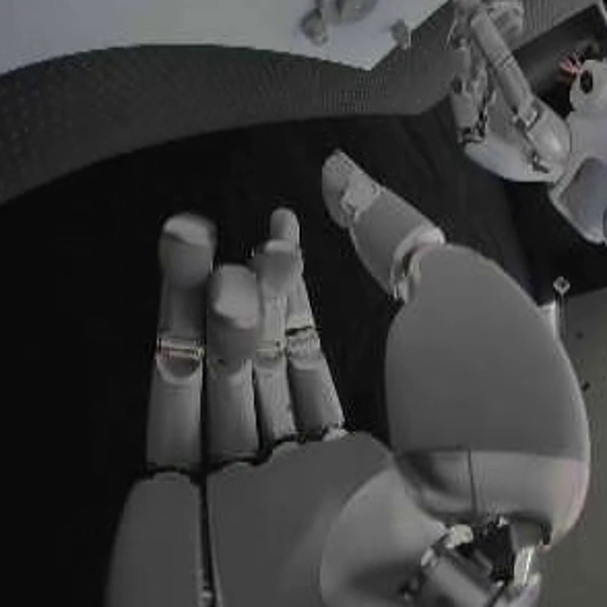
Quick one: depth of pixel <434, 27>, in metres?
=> It's 0.271 m away.
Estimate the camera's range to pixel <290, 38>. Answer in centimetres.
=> 20.5 cm.
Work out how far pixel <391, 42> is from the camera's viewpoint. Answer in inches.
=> I'd say 10.8 in.
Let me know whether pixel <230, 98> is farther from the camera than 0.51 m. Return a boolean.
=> false
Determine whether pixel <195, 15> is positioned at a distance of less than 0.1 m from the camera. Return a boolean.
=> false
